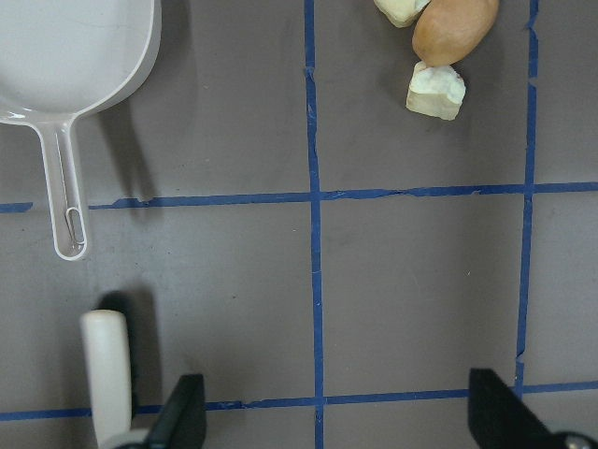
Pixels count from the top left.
How far is the spot at (502, 195) from me, looking through this camera? Round it. -> about 0.48 m
please estimate depth for the spot at (191, 98)
Round it. -> about 0.45 m
depth of the spot at (91, 267)
Round it. -> about 0.47 m
Checking: how far is the spot at (280, 47) from my camera right now? Round it. -> about 0.45 m
Where along the depth axis is the spot at (526, 36), counting from the camera? Round it. -> about 0.46 m
Tell me how far into the scene the spot at (410, 109) sits, measured from the camera. Round it. -> about 0.45 m
What is the distance between the camera and the spot at (479, 277)? Round it. -> about 0.49 m
